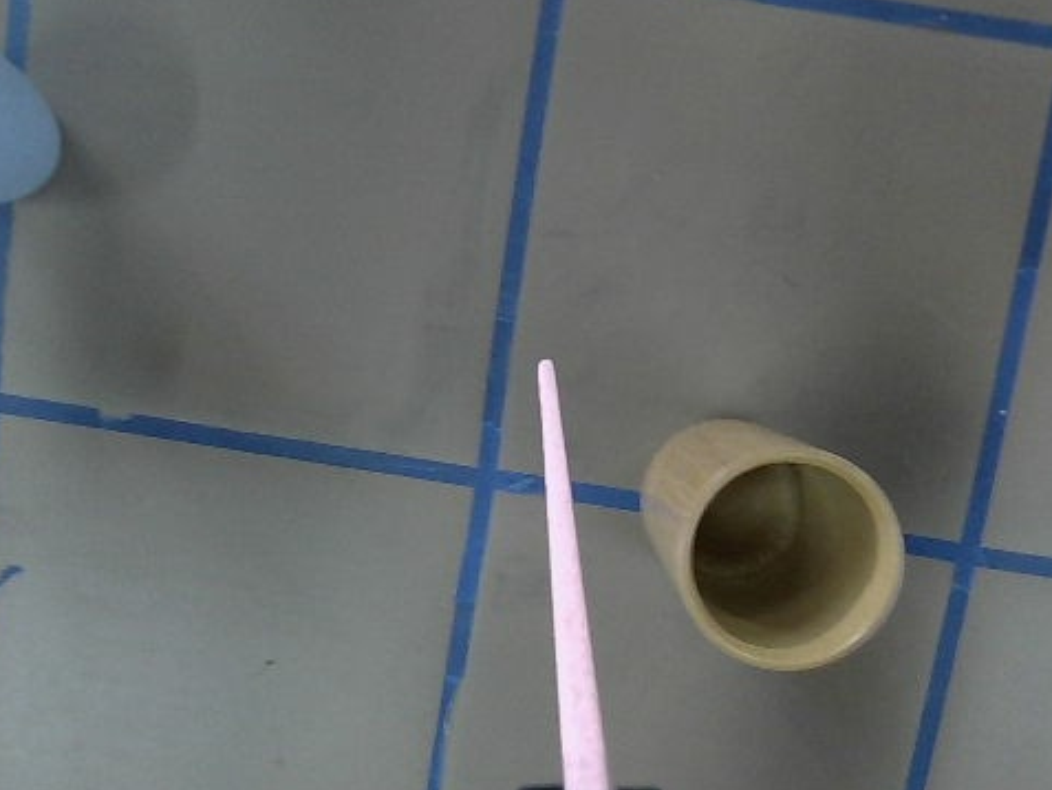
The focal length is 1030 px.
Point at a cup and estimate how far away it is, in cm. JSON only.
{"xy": [777, 541], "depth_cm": 48.3}
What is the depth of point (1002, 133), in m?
0.47
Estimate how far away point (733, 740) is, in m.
0.51
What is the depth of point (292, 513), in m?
0.50
